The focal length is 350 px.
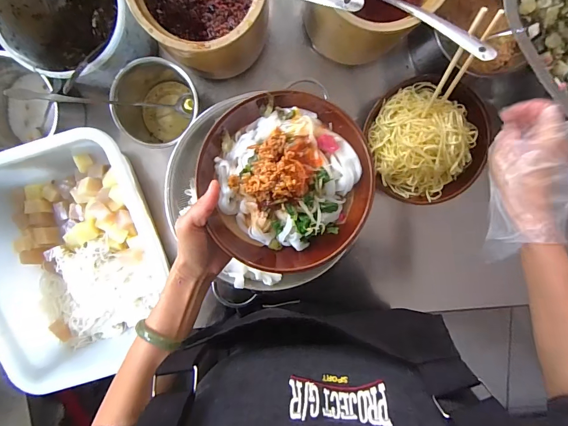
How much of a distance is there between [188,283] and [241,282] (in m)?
0.129

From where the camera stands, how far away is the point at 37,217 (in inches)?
21.17

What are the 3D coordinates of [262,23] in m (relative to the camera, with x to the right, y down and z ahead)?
(-0.032, -0.277, 0.507)

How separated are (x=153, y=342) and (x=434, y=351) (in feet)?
0.935

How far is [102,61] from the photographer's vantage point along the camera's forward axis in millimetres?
400

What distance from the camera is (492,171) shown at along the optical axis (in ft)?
1.289

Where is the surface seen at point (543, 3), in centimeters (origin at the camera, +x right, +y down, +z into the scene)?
(28.7, -23.2, 39.3)

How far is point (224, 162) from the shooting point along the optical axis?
36.7cm

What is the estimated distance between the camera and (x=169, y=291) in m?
0.380

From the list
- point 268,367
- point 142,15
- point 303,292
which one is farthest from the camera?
point 303,292

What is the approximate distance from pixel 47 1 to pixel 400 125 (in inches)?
20.48

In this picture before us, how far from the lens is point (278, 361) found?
0.904 ft

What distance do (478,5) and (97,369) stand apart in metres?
0.805

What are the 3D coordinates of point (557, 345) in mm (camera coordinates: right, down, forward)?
(282, 136, 365)

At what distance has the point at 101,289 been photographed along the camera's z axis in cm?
53.4

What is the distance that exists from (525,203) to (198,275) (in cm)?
35.8

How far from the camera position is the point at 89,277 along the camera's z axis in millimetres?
529

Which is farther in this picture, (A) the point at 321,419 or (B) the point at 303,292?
(B) the point at 303,292

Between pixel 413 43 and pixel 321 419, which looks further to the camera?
pixel 413 43

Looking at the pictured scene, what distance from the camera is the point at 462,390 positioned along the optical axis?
237mm

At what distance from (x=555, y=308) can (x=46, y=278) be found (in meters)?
0.693

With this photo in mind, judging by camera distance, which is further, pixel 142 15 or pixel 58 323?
pixel 58 323

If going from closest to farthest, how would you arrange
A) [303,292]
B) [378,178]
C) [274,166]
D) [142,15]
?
[274,166] → [142,15] → [378,178] → [303,292]
